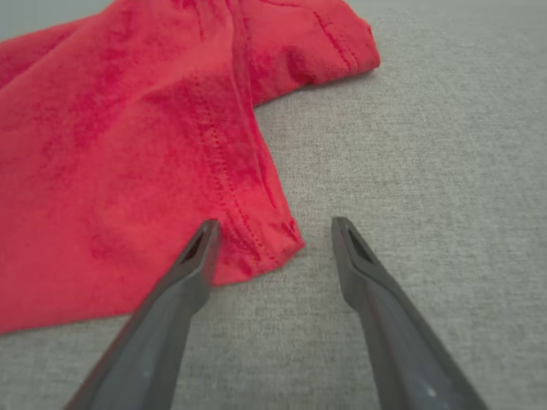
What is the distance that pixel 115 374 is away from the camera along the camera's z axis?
0.180 ft

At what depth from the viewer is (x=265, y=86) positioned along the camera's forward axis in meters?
0.139

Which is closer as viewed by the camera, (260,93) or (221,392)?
(221,392)

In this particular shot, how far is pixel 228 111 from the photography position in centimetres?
10.5

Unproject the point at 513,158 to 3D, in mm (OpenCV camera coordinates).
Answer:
(108, -21, 127)

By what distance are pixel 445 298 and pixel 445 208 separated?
3.6 cm

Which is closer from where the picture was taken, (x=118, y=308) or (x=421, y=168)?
(x=118, y=308)

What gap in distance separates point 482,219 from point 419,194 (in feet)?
0.081

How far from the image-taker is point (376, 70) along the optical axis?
0.162 metres

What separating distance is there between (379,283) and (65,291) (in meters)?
0.101

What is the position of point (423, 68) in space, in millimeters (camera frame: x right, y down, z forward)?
(87, -80, 164)

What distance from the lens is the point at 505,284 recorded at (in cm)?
9.7

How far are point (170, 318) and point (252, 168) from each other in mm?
60

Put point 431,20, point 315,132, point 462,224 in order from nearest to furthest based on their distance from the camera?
point 462,224, point 315,132, point 431,20

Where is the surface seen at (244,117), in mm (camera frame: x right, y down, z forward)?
(-11, -33, 107)

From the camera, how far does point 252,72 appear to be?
5.20 inches

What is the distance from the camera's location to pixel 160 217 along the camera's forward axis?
10.3 centimetres

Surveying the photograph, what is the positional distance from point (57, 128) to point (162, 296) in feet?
0.303

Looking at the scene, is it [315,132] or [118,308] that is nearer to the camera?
[118,308]

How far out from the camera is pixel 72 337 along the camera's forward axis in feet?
0.294

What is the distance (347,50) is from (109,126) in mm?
121

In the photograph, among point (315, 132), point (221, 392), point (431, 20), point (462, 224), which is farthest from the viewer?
point (431, 20)

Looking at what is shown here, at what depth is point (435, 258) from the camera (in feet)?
0.335
